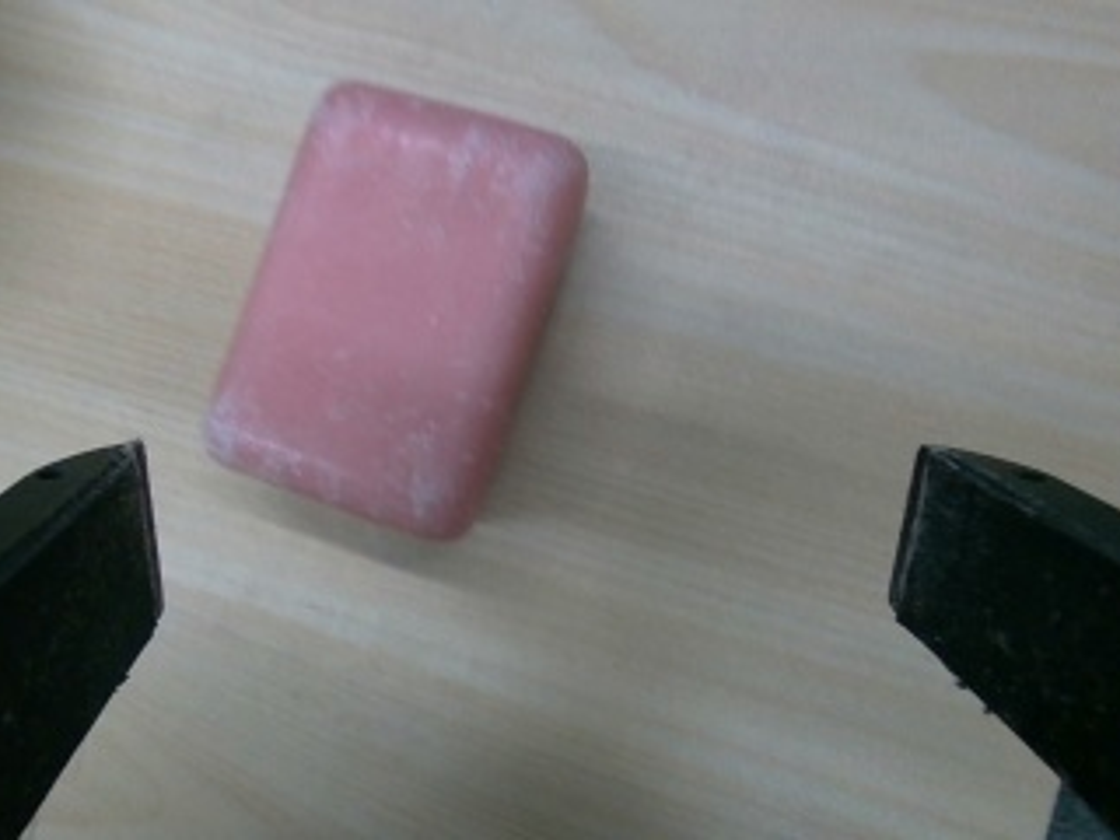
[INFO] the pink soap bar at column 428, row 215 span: 7.4 centimeters.
